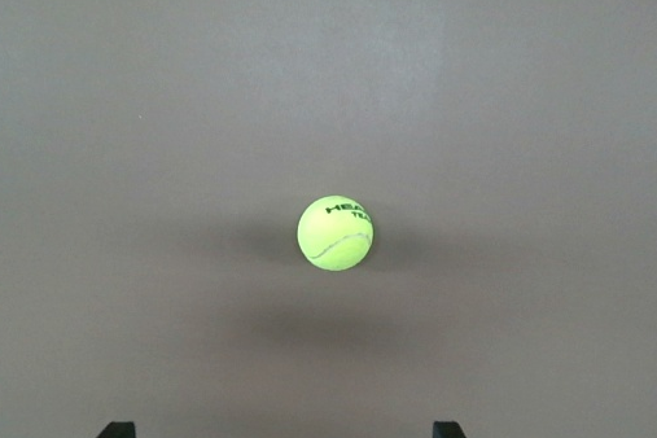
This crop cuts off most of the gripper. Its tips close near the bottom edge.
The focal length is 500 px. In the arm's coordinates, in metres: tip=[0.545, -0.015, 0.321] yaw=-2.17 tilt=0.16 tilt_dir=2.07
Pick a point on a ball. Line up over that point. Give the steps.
Ball: at (336, 232)
Spot straight below the gripper: (327, 243)
Offset right in the image ≈ 0.007 m
Offset up in the image ≈ 0.009 m
Image right, in the arm's axes = (cos(yaw), sin(yaw)) = (cos(-2.17), sin(-2.17)) = (-0.564, -0.826)
Image up, in the arm's axes = (-sin(yaw), cos(yaw)) = (0.826, -0.564)
Move = offset right * image right + offset up * image up = 0.007 * (-0.564, -0.826) + 0.009 * (0.826, -0.564) = (0.003, -0.011) m
Goal = tip + move = (0.545, -0.015) + (0.003, -0.011) = (0.548, -0.026) m
Distance to move = sqrt(0.003^2 + (-0.011)^2) = 0.011 m
Lined up before moving (within 0.02 m)? 0.011 < 0.02, so yes
